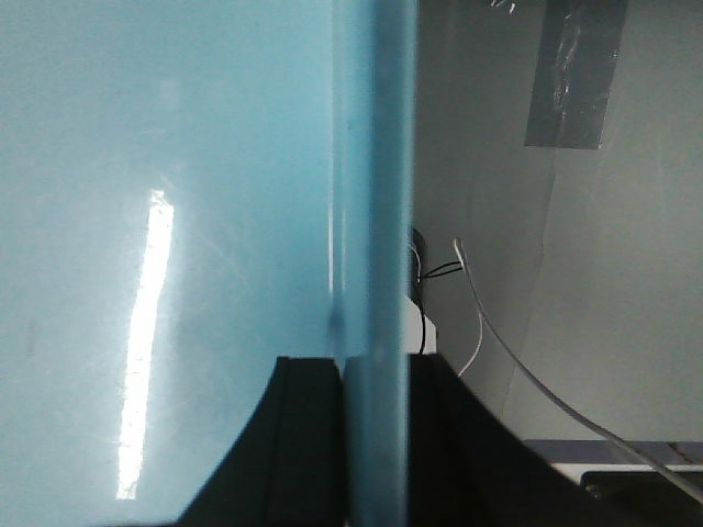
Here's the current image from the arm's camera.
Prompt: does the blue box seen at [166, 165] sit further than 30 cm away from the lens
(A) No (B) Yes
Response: A

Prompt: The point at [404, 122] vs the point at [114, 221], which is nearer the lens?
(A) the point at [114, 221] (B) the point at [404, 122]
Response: B

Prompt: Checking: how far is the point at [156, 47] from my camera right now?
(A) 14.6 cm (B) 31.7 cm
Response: A

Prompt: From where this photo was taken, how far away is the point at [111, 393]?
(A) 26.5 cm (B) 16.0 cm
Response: B

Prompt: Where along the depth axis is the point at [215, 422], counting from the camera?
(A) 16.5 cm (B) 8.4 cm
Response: A

